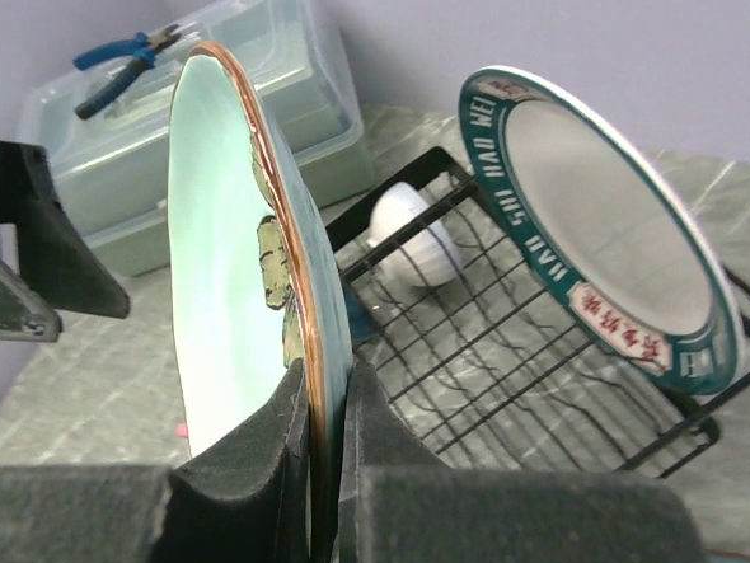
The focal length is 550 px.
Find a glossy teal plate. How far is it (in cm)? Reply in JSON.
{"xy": [595, 219], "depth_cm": 31.3}
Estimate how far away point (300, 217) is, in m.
0.122
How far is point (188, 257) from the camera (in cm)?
24.5
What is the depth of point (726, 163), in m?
0.588
